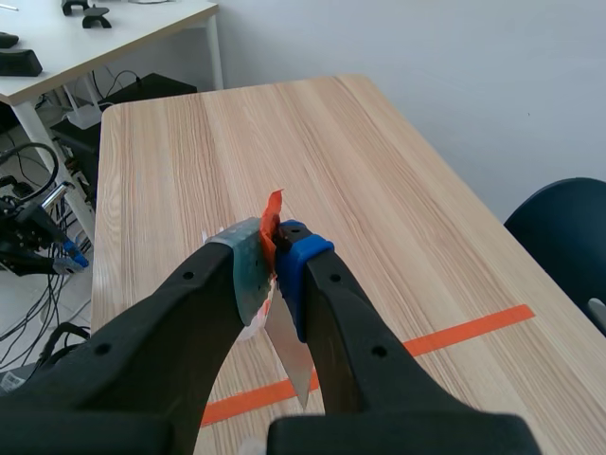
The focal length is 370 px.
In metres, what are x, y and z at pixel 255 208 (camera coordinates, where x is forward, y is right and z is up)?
(0.588, -0.085, 0.028)

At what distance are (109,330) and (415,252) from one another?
19.85 inches

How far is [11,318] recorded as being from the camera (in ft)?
3.952

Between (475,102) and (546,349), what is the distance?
27.74 inches

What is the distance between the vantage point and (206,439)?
0.367 m

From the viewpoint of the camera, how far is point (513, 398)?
1.315 feet

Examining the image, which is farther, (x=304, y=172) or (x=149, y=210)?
(x=304, y=172)

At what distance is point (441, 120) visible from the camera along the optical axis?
40.84 inches

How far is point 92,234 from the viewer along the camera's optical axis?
1108mm

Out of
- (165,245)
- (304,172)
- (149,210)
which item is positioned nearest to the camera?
(165,245)

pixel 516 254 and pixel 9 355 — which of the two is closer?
pixel 516 254

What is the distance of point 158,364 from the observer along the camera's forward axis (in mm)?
71

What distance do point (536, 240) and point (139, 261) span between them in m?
0.620

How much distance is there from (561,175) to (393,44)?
54.6 cm

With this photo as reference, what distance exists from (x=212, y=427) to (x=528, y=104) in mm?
935

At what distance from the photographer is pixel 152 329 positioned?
70 mm

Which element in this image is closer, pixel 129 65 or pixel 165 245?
pixel 165 245

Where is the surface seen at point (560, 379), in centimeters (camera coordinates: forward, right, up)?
(41.6, 28.6, -17.5)

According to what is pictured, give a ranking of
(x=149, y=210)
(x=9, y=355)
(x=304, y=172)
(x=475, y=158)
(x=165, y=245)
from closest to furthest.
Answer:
(x=165, y=245)
(x=149, y=210)
(x=304, y=172)
(x=475, y=158)
(x=9, y=355)

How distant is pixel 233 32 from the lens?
1235 millimetres

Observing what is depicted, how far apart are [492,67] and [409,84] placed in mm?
221

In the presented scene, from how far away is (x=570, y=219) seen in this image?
55.5 cm

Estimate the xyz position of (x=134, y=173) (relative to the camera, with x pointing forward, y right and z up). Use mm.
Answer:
(633, -299, 89)
